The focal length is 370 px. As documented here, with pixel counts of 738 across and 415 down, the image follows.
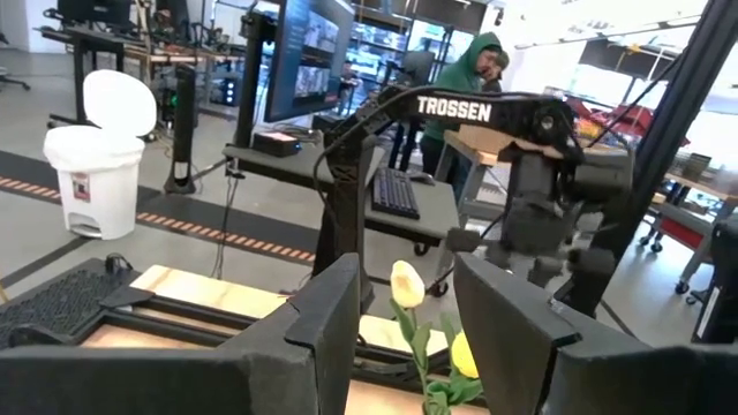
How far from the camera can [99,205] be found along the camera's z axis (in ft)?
6.975

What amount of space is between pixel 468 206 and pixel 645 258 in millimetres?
3277

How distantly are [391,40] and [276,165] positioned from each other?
4.144 m

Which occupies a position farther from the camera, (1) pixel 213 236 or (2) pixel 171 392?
(1) pixel 213 236

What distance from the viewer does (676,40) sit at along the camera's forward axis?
13.206 ft

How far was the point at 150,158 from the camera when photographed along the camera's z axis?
347.3 centimetres

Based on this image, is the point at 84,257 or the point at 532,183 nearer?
the point at 532,183

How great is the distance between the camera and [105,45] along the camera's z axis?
3.374 metres

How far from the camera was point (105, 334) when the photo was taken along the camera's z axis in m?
0.582

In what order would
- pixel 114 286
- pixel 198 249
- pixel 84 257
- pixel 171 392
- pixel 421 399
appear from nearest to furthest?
1. pixel 171 392
2. pixel 421 399
3. pixel 114 286
4. pixel 84 257
5. pixel 198 249

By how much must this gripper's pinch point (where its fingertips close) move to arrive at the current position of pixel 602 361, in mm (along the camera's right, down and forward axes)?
(20, 0, -62)

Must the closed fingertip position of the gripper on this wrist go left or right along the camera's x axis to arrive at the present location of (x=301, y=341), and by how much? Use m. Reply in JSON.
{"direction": "left", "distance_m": 0.021}

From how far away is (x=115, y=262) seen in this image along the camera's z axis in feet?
3.754

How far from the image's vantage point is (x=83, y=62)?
3424 millimetres

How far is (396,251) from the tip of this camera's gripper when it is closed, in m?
2.823

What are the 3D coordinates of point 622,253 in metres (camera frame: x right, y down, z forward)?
(0.355, 0.059, 0.525)

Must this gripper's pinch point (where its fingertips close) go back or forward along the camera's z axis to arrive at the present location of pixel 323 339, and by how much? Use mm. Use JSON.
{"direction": "back", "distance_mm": 45}

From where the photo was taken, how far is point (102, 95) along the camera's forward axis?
221.2cm

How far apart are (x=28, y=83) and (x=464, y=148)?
18.570 ft

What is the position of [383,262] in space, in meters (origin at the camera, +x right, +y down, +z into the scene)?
(0.082, 0.371, 2.731)

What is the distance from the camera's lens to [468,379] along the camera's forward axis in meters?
0.341

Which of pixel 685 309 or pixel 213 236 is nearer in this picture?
pixel 213 236

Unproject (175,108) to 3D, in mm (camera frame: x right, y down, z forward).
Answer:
(-1538, -803, 2910)

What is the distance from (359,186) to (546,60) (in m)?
4.917

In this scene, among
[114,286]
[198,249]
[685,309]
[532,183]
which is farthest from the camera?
[685,309]

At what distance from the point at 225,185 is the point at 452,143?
2.035 metres

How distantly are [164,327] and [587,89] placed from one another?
16.848ft
